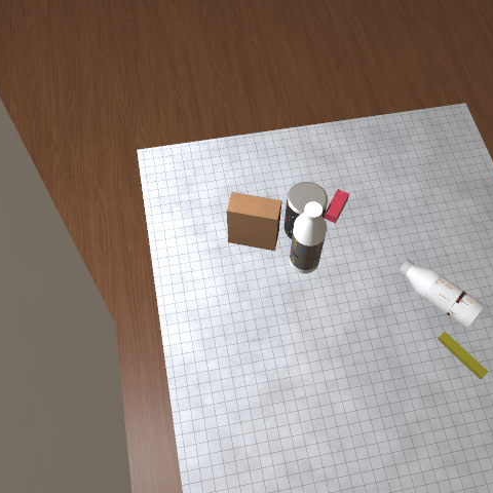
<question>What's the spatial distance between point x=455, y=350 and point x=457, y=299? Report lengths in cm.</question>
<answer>9.1</answer>
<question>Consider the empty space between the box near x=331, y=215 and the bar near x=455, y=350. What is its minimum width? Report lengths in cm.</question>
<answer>29.3</answer>
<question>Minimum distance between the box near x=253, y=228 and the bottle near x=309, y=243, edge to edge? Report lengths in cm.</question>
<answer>3.0</answer>
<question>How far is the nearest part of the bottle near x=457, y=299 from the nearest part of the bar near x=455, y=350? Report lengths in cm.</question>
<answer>2.8</answer>
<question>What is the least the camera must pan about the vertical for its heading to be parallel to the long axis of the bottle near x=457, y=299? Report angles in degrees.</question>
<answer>49</answer>
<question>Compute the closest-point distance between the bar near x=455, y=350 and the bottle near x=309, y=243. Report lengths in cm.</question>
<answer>25.4</answer>
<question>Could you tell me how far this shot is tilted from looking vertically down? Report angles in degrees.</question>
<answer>28</answer>
